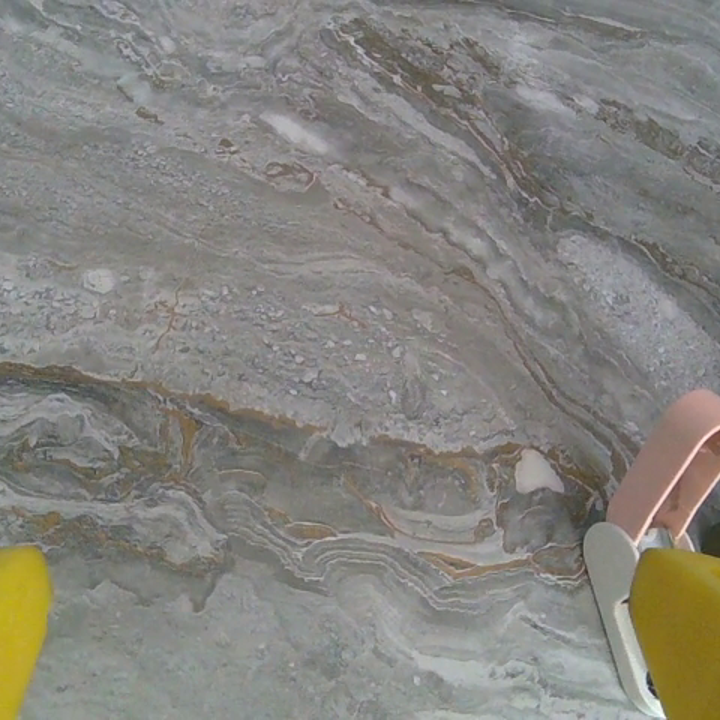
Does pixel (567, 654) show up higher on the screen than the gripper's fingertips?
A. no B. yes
A
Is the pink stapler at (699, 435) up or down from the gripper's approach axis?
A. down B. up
A
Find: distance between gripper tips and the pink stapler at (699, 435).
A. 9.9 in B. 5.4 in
B
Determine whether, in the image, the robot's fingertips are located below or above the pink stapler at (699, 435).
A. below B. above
A
